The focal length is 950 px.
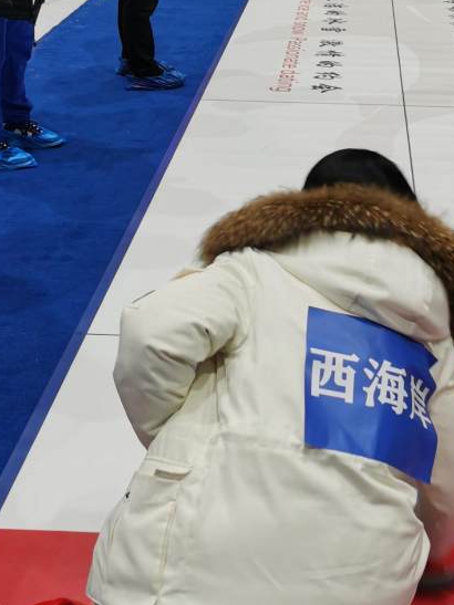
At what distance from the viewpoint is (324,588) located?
1297mm

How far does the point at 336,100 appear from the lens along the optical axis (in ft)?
14.2

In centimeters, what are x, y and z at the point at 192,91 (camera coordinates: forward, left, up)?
(451, 17, 101)

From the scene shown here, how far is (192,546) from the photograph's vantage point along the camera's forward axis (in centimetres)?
132

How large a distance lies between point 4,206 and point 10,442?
1348 millimetres

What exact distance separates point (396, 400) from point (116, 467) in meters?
1.02

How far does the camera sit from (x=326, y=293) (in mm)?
1336

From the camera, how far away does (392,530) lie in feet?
4.36

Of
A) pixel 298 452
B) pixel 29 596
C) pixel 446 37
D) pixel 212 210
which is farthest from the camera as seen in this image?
pixel 446 37

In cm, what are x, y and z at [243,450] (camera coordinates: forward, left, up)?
(131, -2, -20)

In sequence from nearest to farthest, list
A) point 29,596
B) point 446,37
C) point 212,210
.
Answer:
point 29,596 → point 212,210 → point 446,37

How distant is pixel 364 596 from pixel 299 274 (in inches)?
17.6

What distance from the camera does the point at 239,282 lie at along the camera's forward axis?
4.46ft

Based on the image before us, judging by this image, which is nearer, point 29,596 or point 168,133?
point 29,596

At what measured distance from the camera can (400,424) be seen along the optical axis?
52.4 inches

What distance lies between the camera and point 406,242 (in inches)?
53.5

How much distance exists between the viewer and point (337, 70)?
476cm

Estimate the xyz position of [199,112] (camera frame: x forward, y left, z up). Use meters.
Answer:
(4.24, 0.12, 0.85)

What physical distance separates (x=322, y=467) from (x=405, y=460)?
136 mm

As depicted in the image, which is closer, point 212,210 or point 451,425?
point 451,425

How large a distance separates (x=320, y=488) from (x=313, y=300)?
25 centimetres

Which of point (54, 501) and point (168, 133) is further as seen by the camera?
point (168, 133)

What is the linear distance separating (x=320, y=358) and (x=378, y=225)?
0.69 feet
